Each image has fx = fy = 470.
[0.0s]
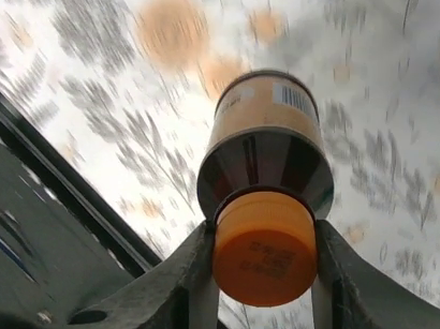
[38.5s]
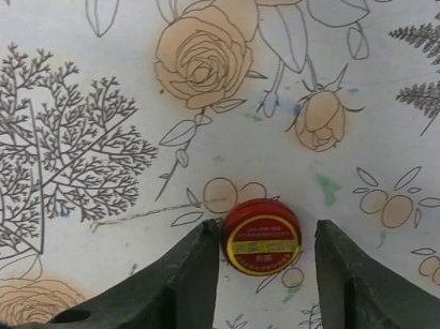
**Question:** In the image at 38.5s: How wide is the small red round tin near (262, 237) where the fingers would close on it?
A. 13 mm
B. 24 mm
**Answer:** B.

